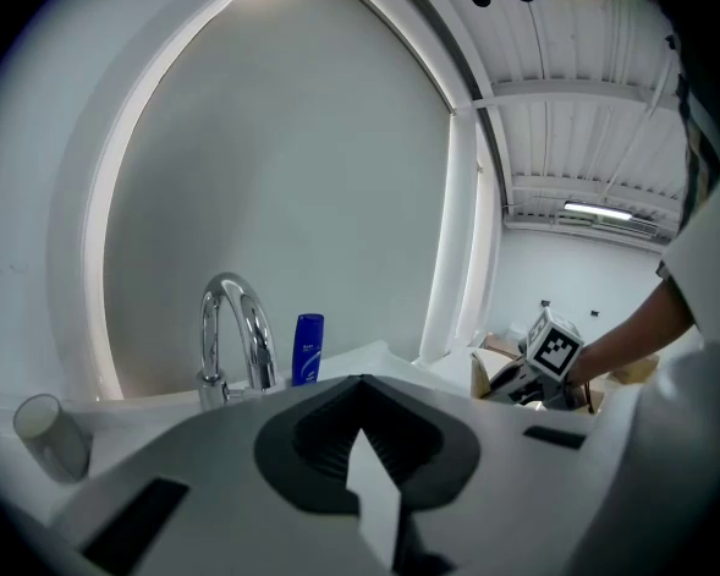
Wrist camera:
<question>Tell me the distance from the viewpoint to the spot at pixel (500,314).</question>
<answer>321.1 cm</answer>
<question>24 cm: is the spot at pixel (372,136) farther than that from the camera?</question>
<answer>yep</answer>
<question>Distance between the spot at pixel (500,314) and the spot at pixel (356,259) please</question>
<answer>392.2 cm</answer>
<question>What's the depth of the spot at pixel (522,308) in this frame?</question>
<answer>299.7 cm</answer>
